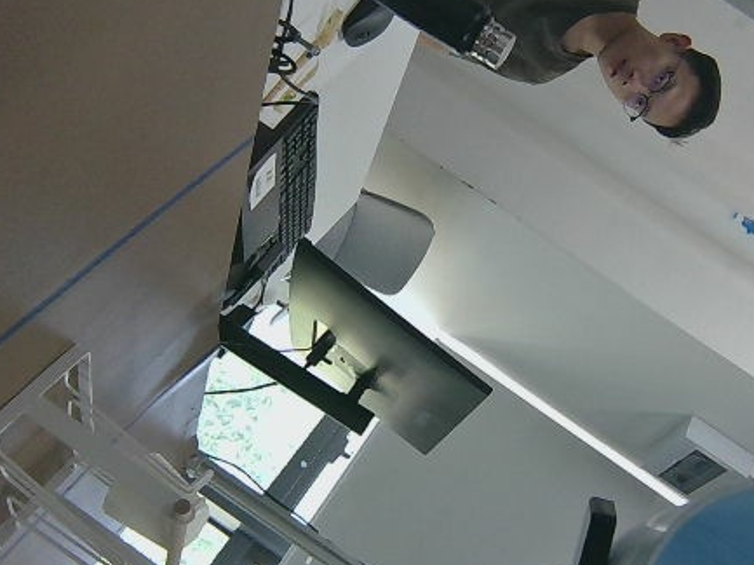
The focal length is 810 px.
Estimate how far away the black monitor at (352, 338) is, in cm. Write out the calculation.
Real size ~ 31.5 cm
Endpoints: (290, 289), (459, 423)
Apparent size = sqrt((459 - 290)**2 + (423 - 289)**2) = 216 px
Depth = focal length * real size / apparent size = 810 * 31.5 / 216 = 118.1 cm
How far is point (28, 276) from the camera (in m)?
0.574
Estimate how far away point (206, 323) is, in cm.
101.7
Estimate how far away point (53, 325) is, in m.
0.653
